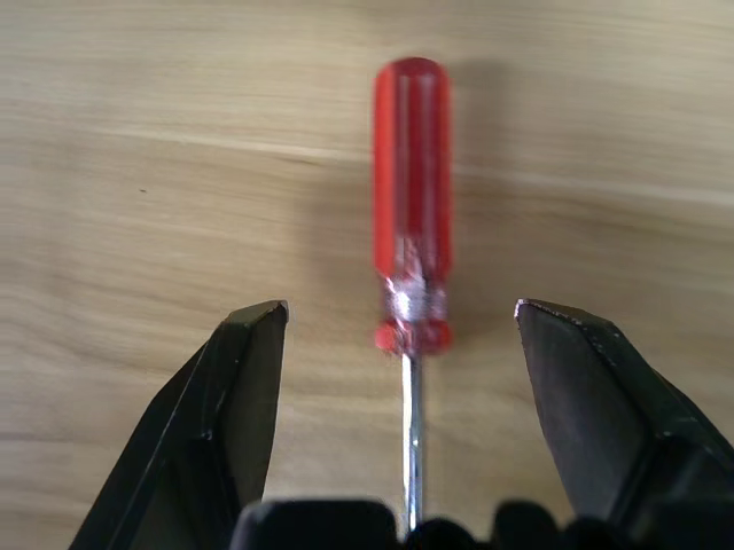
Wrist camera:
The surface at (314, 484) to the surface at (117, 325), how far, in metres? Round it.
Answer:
About 0.07 metres apart.
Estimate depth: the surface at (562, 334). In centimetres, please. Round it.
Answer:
About 8 centimetres.
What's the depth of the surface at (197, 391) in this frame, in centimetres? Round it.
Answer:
The depth is 7 centimetres.
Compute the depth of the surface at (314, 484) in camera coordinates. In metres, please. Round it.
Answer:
Estimated at 0.12 metres.
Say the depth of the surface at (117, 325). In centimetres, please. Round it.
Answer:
It's about 13 centimetres away.
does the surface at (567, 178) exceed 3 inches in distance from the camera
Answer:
Yes
